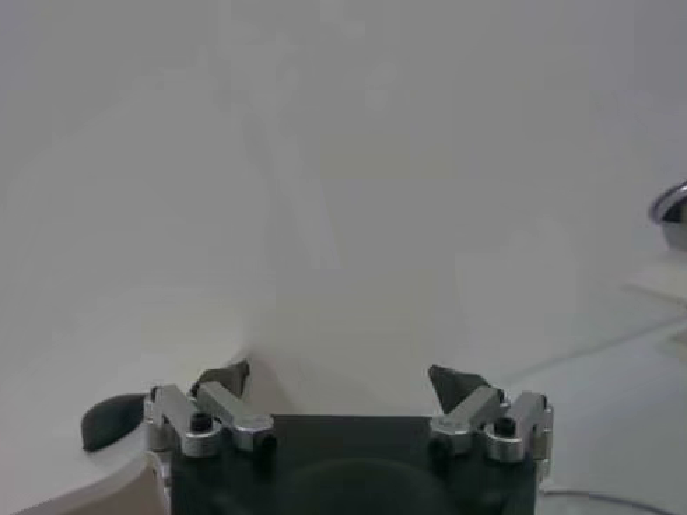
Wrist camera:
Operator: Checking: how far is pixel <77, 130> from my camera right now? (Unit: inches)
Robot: The range from the camera to pixel <77, 130> is 26.2 in.
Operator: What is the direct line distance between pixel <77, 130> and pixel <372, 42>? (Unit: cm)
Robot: In the real scene, pixel <77, 130> and pixel <372, 42> are separated by 44.9 cm, point to point.
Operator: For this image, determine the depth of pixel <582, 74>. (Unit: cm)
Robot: The distance between the lens and pixel <582, 74> is 59.9 cm.
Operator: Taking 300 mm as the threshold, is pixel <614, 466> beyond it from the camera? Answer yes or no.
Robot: yes
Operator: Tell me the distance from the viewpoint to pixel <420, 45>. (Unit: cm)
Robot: In this image, the depth of pixel <420, 45> is roughly 60.6 cm.
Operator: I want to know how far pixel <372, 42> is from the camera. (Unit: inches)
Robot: Along the camera's viewing axis, pixel <372, 42> is 24.0 in out.
